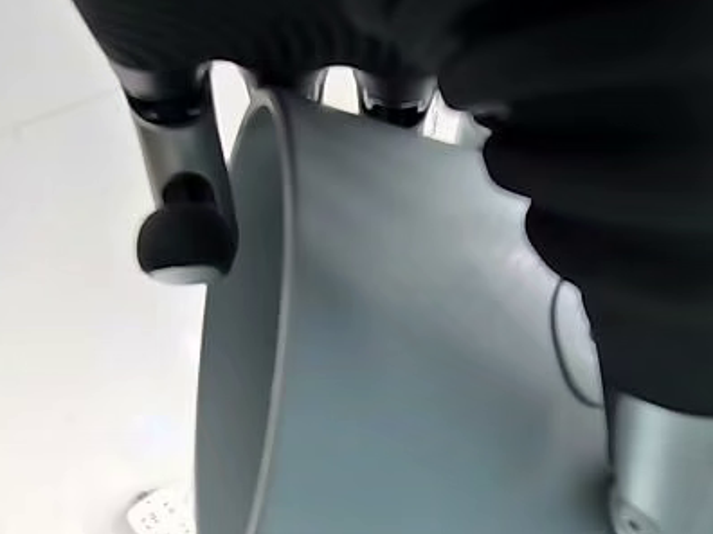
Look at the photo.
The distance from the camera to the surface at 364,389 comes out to 80 millimetres.
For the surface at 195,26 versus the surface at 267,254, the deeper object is the surface at 267,254.
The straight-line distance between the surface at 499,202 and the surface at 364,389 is 44 millimetres.
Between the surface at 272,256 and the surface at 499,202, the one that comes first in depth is the surface at 499,202.
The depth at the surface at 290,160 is 90 millimetres.
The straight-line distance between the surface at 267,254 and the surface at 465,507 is 80 millimetres.
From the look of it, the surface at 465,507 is 85 millimetres from the camera.
